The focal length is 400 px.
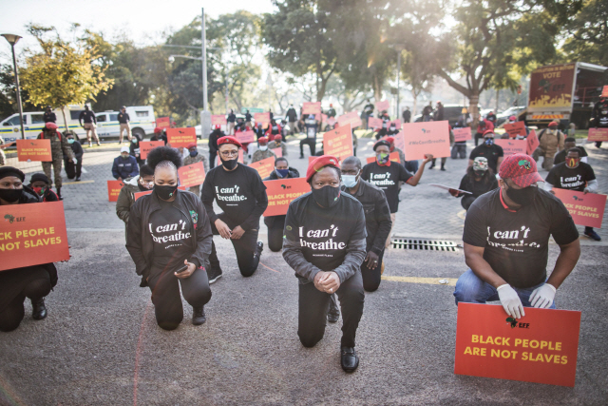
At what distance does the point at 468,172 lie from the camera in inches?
279

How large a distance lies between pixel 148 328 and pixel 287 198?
315 cm

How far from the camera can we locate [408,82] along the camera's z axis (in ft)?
106

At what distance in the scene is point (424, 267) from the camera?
19.2 feet

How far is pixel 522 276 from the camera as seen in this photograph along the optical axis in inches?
137

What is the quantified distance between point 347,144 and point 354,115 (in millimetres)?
4427

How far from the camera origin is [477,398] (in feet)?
10.1

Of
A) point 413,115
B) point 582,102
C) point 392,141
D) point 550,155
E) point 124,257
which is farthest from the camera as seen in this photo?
point 413,115

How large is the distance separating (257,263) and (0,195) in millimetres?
3131

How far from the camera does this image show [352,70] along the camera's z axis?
3048cm

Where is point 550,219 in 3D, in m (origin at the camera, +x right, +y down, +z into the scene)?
(2.04, 0.13, 3.34)

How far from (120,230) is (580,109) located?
84.2 ft

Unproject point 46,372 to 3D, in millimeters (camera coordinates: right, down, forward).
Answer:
(-2237, 1467, 3492)

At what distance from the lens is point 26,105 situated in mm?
26781

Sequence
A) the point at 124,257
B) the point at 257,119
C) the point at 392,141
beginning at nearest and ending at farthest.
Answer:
the point at 124,257 < the point at 392,141 < the point at 257,119

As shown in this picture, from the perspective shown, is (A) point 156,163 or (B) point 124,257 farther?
(B) point 124,257

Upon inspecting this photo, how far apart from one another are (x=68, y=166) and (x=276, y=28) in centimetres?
2253

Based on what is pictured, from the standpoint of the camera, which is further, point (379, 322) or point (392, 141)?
point (392, 141)

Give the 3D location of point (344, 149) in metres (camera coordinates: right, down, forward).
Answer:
(0.80, -1.06, 8.00)

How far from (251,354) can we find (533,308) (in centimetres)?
241

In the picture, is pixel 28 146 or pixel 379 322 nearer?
pixel 379 322

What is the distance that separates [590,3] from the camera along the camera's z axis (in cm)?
2209

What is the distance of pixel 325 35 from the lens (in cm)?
3033
